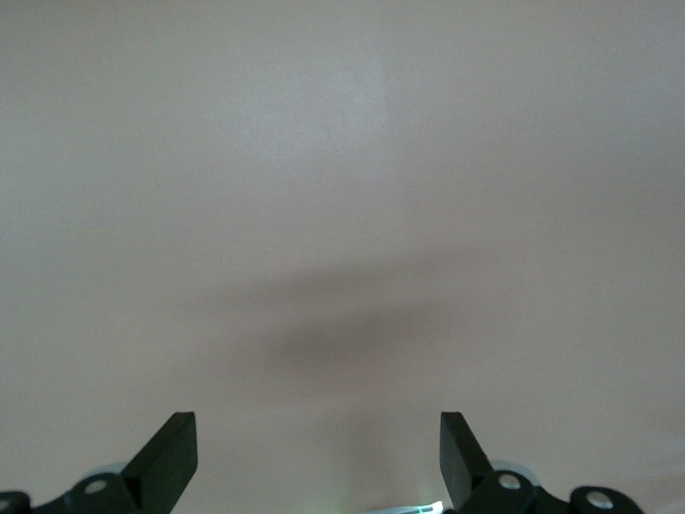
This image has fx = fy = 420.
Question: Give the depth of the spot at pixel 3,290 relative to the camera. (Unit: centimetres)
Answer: 56.8 cm

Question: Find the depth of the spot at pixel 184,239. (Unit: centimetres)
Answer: 56.3 cm

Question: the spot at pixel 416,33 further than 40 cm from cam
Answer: yes

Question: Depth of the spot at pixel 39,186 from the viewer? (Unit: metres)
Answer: 0.540 m

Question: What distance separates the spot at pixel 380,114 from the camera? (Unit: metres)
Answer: 0.537 m

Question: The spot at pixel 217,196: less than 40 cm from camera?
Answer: no

